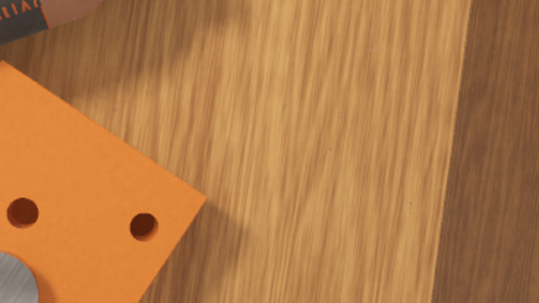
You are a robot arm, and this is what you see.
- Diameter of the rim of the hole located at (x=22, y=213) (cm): 1.2
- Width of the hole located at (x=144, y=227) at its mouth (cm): 1.2
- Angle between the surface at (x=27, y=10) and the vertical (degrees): 42
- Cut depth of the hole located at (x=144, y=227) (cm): 2.1
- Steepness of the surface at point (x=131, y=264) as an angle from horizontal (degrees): 0
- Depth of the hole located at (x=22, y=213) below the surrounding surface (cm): 1.7
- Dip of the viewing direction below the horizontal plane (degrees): 75
